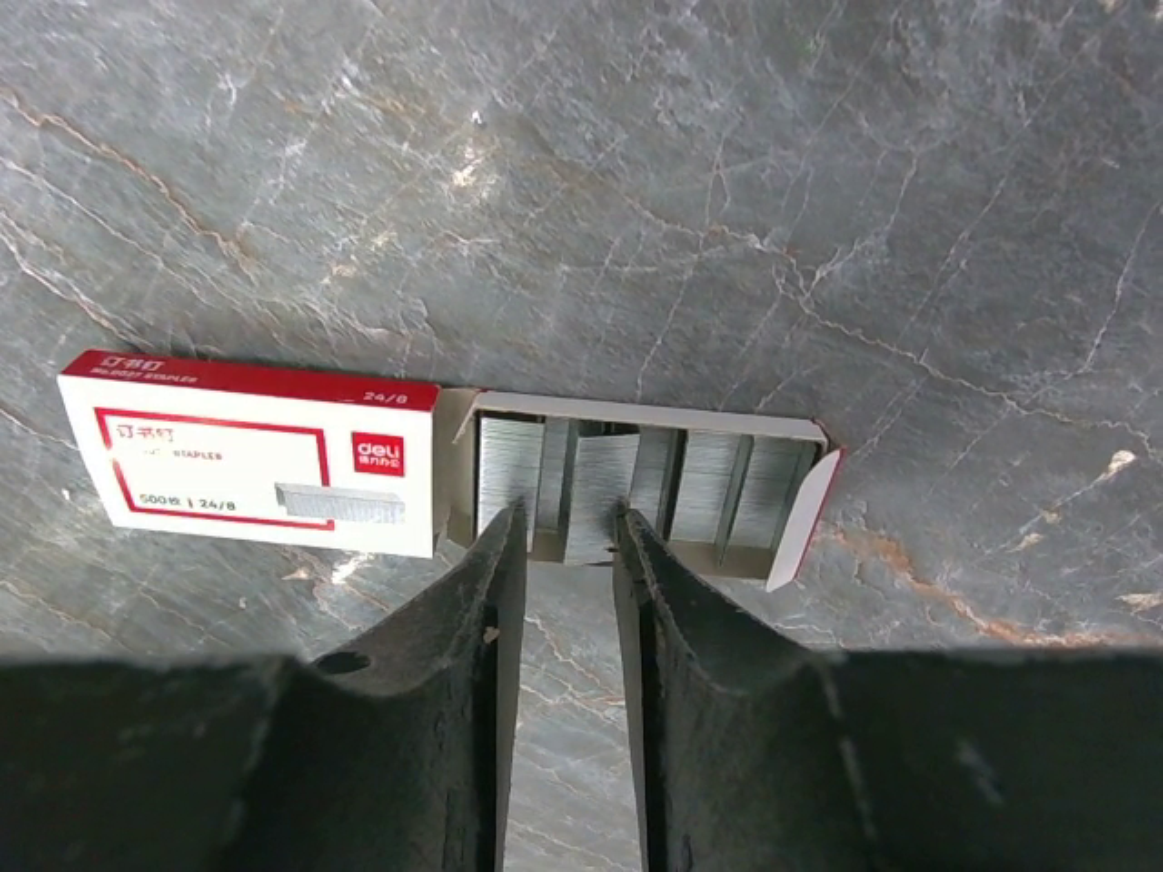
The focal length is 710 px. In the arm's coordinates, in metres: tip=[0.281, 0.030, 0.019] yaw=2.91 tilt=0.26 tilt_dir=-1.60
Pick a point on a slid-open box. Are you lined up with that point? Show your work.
Slid-open box: pixel (195, 445)
Going straight down, the gripper lands at: (568, 506)
Gap right in the picture: about -0.073 m
Gap up in the picture: about 0.020 m
Picture right, in the arm's axes = (cos(yaw), sin(yaw)) = (cos(2.91), sin(2.91)) = (-0.973, 0.230)
Picture up, in the arm's axes = (-sin(yaw), cos(yaw)) = (-0.230, -0.973)
Move = gap right * picture right + gap up * picture up = -0.073 * (-0.973, 0.230) + 0.020 * (-0.230, -0.973) = (0.066, -0.036) m
Target = tip + move = (0.281, 0.030) + (0.066, -0.036) = (0.347, -0.006) m
Length of the move = sqrt(0.066^2 + (-0.036)^2) = 0.075 m
Lined up (within 0.02 m)? 0.075 >= 0.02, so no
